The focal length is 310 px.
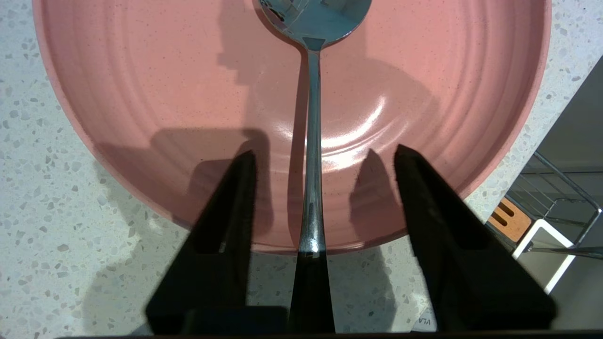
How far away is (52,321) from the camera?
13.2 centimetres

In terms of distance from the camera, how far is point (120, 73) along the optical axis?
0.414ft

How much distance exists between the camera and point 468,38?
13.7 centimetres

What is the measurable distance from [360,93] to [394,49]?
0.084ft

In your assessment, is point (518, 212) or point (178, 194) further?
point (518, 212)

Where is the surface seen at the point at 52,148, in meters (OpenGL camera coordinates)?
(-0.110, 0.011, -0.133)

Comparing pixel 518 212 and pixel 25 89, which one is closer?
pixel 25 89

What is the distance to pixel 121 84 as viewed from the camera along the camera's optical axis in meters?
0.126

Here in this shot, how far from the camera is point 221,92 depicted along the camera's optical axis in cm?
13.5

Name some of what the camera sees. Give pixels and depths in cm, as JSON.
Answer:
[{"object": "pink plate", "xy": [155, 94], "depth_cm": 13.1}, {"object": "metal spoon", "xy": [312, 141], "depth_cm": 12.1}]

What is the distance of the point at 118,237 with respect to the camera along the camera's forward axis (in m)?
0.135

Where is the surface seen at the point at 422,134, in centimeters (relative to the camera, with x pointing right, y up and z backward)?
(5.5, 1.7, -13.9)

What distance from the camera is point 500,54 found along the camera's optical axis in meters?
0.132

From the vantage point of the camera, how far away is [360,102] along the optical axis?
0.460 feet

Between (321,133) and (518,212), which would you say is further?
(518,212)

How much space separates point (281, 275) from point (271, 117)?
0.072 m

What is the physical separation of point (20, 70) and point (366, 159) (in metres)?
0.157

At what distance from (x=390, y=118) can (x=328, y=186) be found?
43mm
